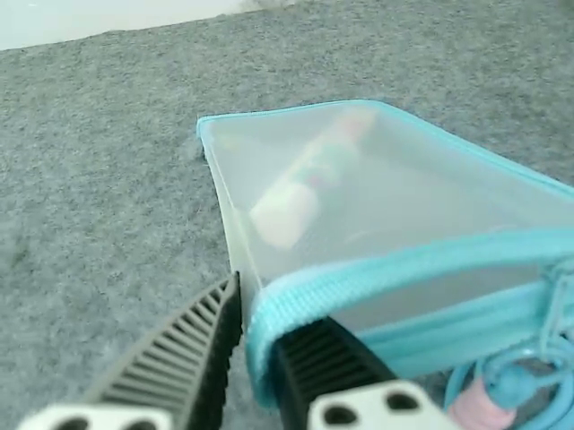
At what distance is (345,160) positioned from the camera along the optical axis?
22.5cm

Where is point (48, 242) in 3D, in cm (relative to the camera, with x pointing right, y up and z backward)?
(-13.0, -1.4, -22.4)

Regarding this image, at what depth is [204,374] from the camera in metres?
0.083

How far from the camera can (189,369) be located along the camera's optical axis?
8.5cm

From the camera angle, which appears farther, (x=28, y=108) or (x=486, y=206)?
(x=28, y=108)

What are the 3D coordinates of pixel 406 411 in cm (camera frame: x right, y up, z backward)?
(2.2, -3.5, -7.2)

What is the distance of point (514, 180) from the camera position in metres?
0.208

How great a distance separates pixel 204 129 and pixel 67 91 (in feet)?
0.388

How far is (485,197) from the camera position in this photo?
204 mm

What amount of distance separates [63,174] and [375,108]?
0.649 ft

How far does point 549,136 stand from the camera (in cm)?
23.3

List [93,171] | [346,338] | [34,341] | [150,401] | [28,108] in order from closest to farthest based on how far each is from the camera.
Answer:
[150,401]
[346,338]
[34,341]
[93,171]
[28,108]

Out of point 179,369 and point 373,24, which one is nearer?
point 179,369

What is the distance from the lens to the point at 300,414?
0.077m

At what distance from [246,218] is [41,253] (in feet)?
0.376

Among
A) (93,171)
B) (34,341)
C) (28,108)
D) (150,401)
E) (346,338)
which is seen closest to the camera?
(150,401)

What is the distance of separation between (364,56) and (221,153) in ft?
0.422

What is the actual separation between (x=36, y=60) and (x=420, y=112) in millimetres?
295

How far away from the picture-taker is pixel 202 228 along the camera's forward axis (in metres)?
0.220

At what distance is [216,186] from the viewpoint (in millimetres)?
231

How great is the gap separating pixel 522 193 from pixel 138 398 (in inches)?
7.83

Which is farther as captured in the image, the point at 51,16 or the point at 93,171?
the point at 51,16

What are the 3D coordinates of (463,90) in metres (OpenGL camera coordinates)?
(0.114, 0.081, -0.259)
